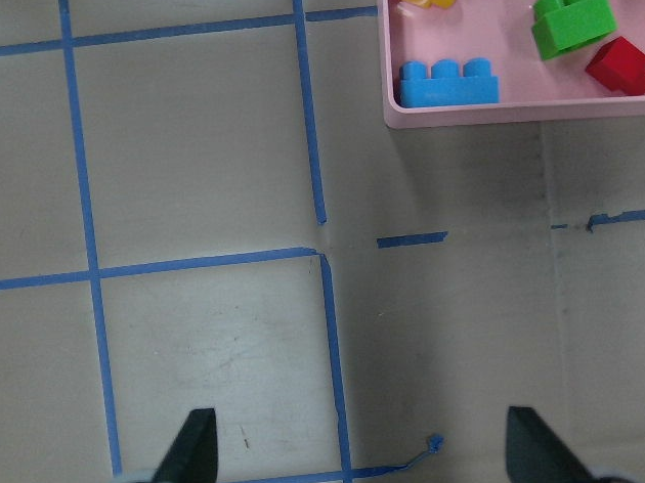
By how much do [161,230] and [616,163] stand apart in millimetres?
477

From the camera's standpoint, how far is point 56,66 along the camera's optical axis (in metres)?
0.489

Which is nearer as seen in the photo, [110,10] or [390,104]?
[390,104]

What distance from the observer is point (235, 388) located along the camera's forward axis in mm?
496

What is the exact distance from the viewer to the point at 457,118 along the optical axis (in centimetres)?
43.7

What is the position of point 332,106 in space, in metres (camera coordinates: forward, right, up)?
(0.489, 0.010, 0.139)

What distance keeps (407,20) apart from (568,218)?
0.263 meters

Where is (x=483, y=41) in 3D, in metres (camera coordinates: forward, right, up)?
(0.484, 0.165, 0.205)

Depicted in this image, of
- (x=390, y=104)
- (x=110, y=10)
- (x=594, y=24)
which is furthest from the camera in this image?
(x=110, y=10)

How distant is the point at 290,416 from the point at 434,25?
0.431 metres

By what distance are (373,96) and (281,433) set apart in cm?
36.3

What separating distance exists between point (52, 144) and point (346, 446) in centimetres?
43.7

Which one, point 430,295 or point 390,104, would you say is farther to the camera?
point 430,295

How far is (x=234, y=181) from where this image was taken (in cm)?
49.1

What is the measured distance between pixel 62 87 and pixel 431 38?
38.1cm

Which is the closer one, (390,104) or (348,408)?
(390,104)

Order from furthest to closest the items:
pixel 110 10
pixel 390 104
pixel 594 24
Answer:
pixel 110 10 > pixel 594 24 > pixel 390 104

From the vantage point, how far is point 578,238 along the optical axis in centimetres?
49.1

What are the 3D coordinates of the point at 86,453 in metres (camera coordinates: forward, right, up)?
(0.499, -0.248, -0.223)

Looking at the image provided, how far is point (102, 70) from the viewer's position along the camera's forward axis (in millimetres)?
489

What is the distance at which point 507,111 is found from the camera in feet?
1.394

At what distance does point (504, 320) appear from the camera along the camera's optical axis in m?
0.493

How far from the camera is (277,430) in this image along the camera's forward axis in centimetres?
49.7
